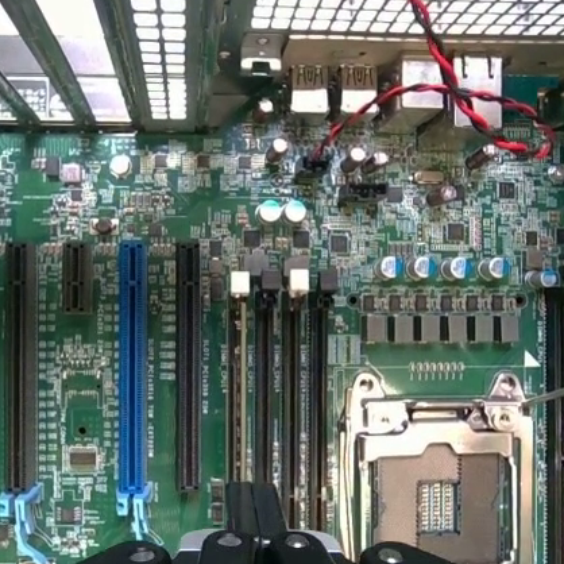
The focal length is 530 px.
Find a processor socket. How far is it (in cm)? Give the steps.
Position in the image: (436, 474)
Endpoints: (340, 481), (532, 481)
Span in pixels = 532 - 340 = 192 px
True span ≈ 7.7 cm
Depth = focal length × true span / span in pixels = 530 × 7.7 / 192 = 21.3 cm
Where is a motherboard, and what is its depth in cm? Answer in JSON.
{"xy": [95, 329], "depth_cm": 20.0}
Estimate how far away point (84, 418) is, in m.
0.200
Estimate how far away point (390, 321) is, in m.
0.202
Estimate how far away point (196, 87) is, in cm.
16.1
